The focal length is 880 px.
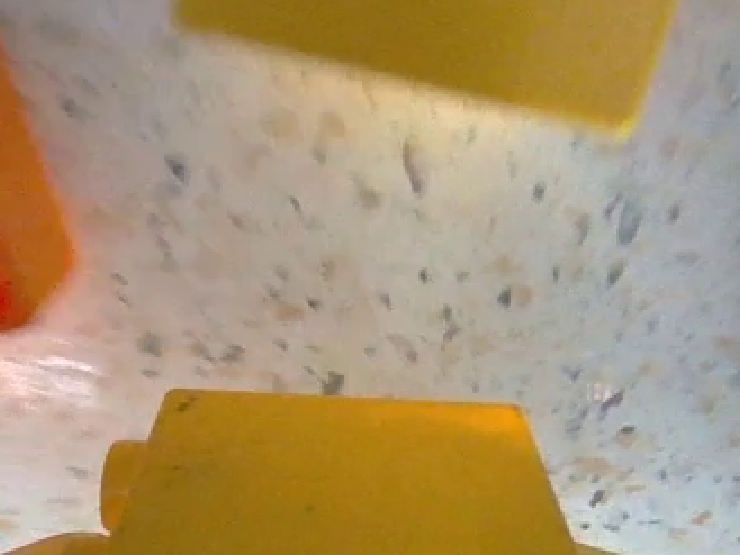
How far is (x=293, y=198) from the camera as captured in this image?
0.344ft

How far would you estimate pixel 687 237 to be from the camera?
10.9 cm

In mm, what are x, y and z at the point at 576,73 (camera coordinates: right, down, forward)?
(16, -16, 70)

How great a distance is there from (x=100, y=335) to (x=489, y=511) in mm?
55

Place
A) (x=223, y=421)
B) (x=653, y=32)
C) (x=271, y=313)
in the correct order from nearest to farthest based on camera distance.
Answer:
(x=653, y=32) → (x=223, y=421) → (x=271, y=313)

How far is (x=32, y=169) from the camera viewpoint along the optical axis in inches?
3.76

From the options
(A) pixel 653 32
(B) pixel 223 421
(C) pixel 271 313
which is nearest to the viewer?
(A) pixel 653 32

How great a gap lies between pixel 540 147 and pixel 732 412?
0.04 meters

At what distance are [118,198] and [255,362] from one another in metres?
0.03

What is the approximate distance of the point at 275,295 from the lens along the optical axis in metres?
0.11

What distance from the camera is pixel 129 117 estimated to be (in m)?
0.10

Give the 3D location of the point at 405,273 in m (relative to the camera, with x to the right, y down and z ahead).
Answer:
(0.004, -0.001, 0.109)

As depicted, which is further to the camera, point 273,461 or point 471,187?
point 471,187

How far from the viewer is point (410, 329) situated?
11.1cm

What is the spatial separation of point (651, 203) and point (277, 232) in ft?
0.15

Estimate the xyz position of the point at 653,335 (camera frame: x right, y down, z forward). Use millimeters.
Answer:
(35, 7, 113)

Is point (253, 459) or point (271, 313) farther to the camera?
point (271, 313)

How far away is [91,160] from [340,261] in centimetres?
3.2

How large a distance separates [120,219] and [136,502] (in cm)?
4.0

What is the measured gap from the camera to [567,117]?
7.2 centimetres

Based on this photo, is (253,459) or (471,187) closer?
(253,459)

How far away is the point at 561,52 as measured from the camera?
0.07 m

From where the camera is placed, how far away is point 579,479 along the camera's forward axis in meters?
0.12
